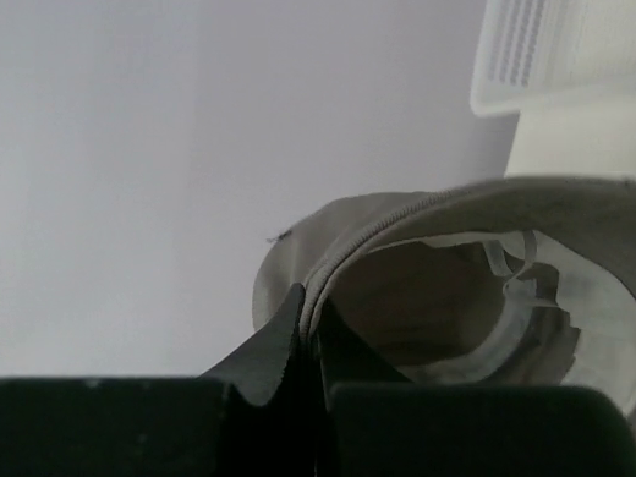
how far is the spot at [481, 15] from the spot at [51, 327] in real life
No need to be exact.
30 in.

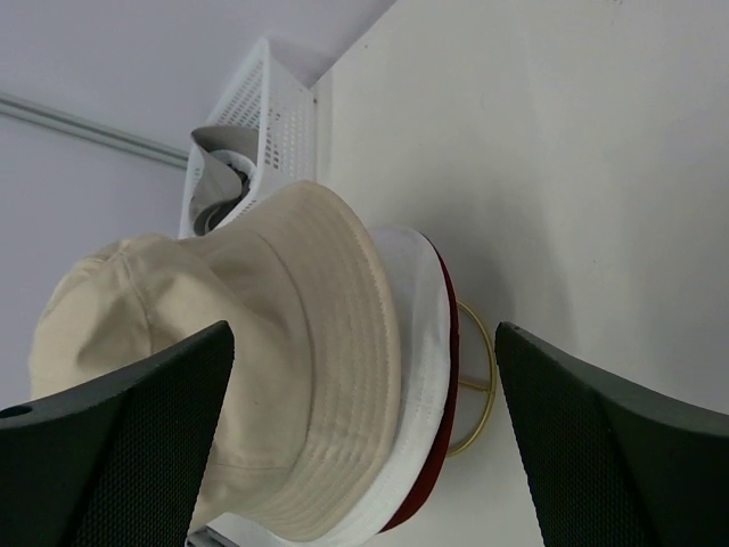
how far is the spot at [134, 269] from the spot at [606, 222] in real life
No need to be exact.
11 in.

